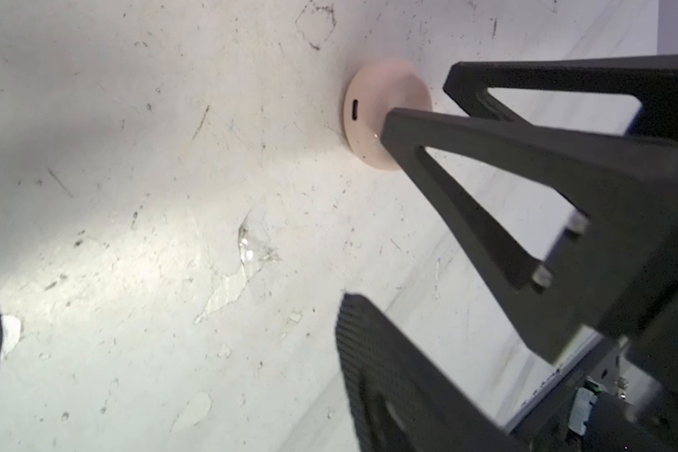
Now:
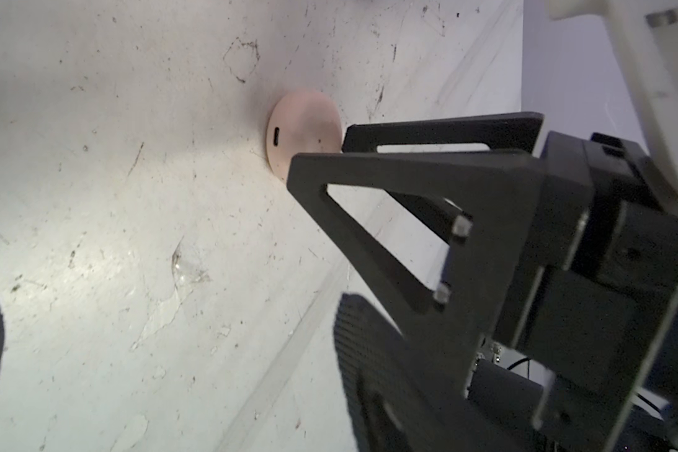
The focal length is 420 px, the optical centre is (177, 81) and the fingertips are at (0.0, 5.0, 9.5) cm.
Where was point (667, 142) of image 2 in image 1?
out of view
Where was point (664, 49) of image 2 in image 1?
out of view
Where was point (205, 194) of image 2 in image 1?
[274, 167]
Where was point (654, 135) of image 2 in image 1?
out of view
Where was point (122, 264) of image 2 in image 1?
[186, 232]
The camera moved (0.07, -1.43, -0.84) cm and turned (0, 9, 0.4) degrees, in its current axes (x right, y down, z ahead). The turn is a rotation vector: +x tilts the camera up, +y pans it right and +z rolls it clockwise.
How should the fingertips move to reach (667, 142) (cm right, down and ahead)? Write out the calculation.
Match in image 1: out of view, so can't triangulate
Depth ≈ 11.4 cm
Right of the camera = (x - centre x) × depth / focal length = (667 - 177) × 11.4 / 420 = 13.3 cm
Down from the camera = (y - centre y) × depth / focal length = (142 - 81) × 11.4 / 420 = 1.7 cm
Offset = (right, down, depth) - fingertips = (13.3, 1.7, 11.4) - (0.0, 5.0, 9.5) = (13.3, -3.3, 1.9) cm
Between the fingers? no
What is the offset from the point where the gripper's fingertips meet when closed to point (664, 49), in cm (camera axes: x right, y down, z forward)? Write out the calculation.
Match in image 1: out of view, so can't triangulate
Depth ≈ 11.4 cm
Right of the camera = (x - centre x) × depth / focal length = (664 - 177) × 11.4 / 420 = 13.2 cm
Down from the camera = (y - centre y) × depth / focal length = (49 - 81) × 11.4 / 420 = -0.9 cm
Offset = (right, down, depth) - fingertips = (13.2, -0.9, 11.4) - (0.0, 5.0, 9.5) = (13.2, -5.9, 1.9) cm
Between the fingers? no
